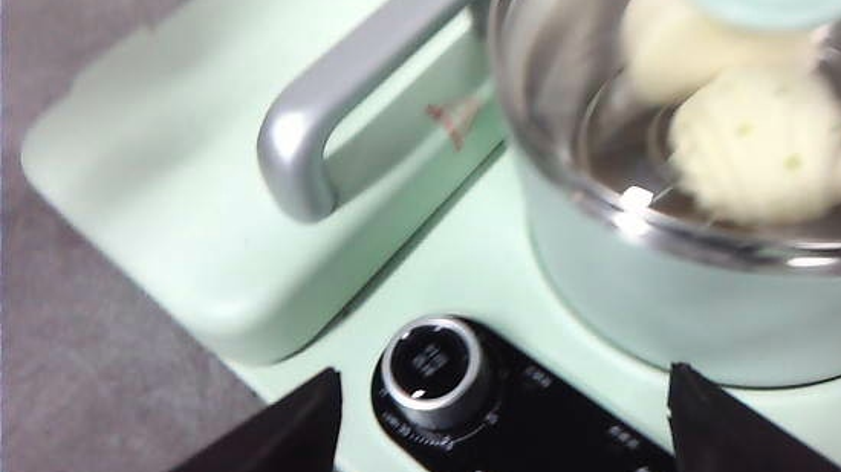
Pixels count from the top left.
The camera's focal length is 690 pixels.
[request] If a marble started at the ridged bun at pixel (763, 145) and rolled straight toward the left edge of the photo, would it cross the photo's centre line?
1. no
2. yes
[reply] 2
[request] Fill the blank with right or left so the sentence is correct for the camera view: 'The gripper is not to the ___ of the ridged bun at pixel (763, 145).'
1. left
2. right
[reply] 2
